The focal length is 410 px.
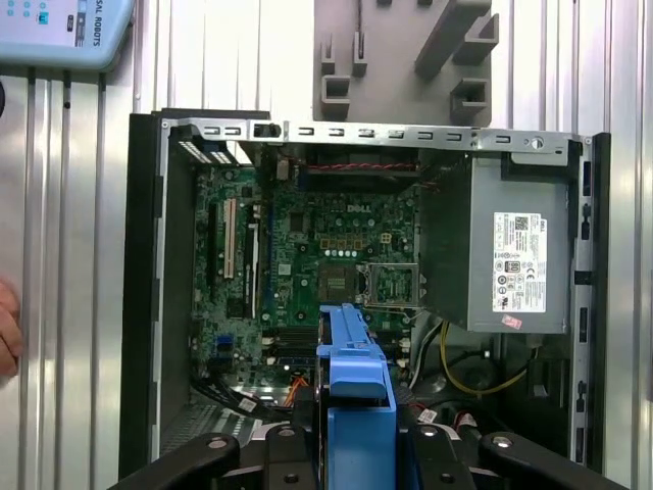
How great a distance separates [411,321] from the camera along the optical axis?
454mm

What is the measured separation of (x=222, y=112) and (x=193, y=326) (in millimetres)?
233

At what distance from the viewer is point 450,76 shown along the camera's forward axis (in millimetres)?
471

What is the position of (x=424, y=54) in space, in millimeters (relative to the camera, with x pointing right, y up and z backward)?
(109, 210, -433)

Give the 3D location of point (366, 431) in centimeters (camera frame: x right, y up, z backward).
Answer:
(1.3, -5.7, -12.6)

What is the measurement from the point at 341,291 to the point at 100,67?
0.360 m

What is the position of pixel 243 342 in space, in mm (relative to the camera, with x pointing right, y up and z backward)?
(-89, -103, -447)

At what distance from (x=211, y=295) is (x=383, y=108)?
288 millimetres

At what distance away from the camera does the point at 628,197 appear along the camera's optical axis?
483mm

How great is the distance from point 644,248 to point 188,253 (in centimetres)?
53.0

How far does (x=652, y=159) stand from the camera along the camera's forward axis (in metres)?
0.484

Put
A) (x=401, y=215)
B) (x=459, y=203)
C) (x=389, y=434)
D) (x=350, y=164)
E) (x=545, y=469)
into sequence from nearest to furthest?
1. (x=545, y=469)
2. (x=389, y=434)
3. (x=350, y=164)
4. (x=459, y=203)
5. (x=401, y=215)

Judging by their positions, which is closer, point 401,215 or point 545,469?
point 545,469

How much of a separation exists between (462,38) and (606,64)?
0.227 metres

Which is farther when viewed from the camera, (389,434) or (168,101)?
(168,101)

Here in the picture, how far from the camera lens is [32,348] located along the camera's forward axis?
0.460 meters

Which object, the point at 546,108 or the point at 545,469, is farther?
the point at 546,108

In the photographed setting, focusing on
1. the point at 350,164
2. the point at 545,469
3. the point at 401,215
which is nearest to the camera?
the point at 545,469

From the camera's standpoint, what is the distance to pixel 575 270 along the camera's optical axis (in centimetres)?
30.8

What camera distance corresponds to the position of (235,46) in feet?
1.548

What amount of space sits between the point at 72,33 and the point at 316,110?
0.905 ft

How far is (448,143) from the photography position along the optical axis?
30.2cm

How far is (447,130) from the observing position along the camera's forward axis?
300mm
